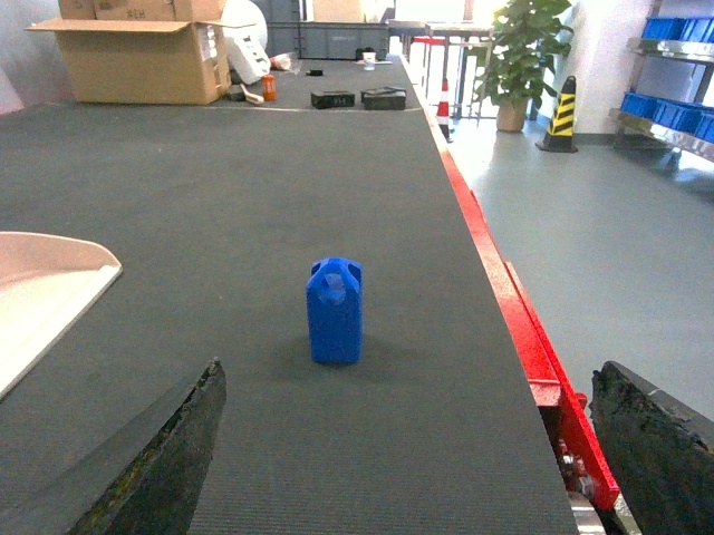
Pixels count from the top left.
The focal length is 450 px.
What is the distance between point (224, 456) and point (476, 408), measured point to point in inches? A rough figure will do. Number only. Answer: 8
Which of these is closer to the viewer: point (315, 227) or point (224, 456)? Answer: point (224, 456)
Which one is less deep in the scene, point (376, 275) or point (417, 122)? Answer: point (376, 275)
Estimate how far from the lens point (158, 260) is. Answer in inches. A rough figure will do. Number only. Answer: 23
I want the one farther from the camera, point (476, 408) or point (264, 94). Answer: point (264, 94)
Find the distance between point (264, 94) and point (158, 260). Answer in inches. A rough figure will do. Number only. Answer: 47
